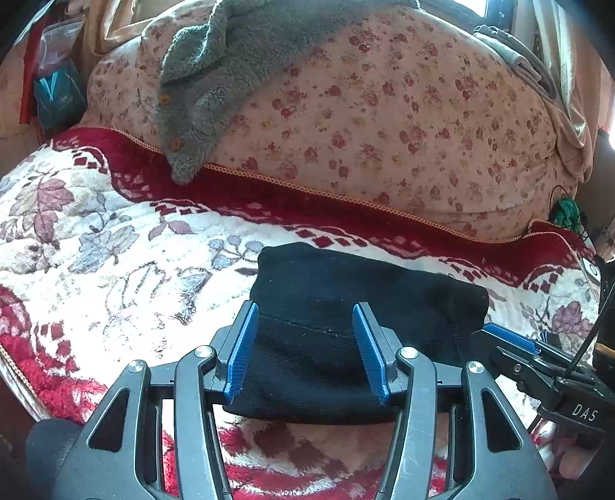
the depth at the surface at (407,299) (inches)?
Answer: 7.4 in
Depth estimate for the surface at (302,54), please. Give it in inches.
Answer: 13.6 in
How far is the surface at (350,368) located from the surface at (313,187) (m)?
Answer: 0.348 m
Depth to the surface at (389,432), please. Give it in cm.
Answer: 15.5 cm
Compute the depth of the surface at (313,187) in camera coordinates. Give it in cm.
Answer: 42.6 cm
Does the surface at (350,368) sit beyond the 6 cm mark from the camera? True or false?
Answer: true
